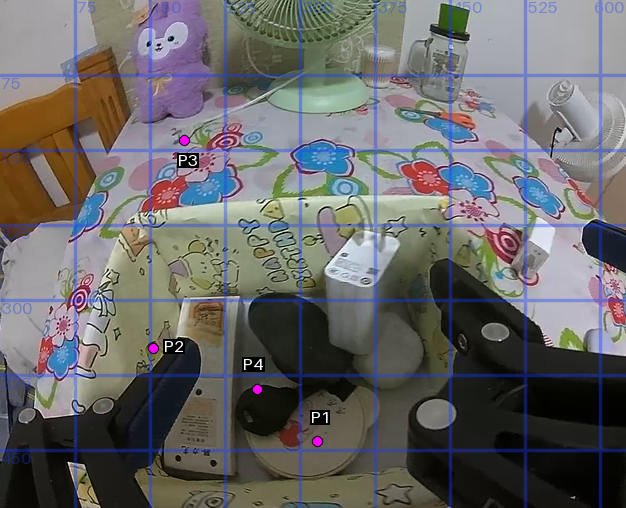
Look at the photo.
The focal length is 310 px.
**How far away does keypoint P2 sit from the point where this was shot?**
Estimated at 7 in.

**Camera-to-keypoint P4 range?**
The depth is 7 in.

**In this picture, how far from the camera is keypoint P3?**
Keypoint P3 sits about 16 in away.

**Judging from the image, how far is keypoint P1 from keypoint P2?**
They're about 4 in apart.

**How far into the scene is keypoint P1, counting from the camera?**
That's 6 in.

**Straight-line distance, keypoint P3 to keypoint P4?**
Just about 14 in.

